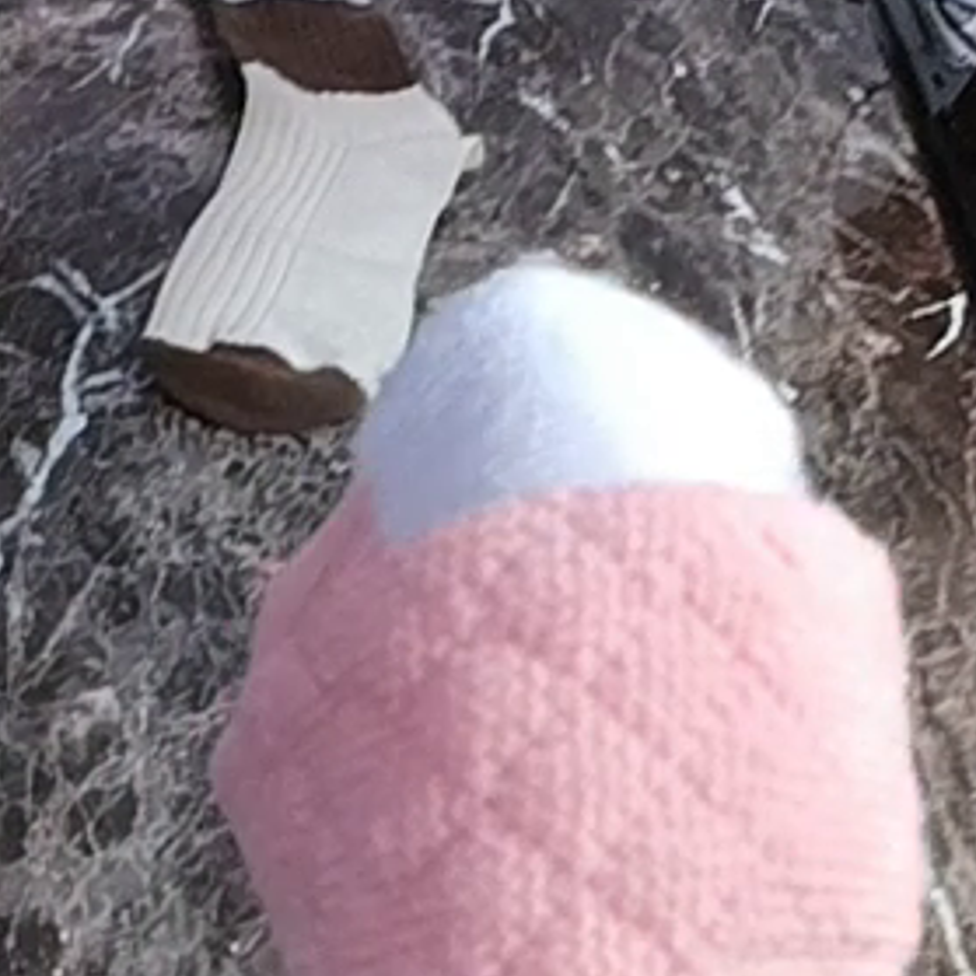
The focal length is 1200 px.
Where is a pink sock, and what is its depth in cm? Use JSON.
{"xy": [589, 820], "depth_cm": 6.5}
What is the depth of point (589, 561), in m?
0.07
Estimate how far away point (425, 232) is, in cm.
38.8
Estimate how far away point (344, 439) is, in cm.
33.7
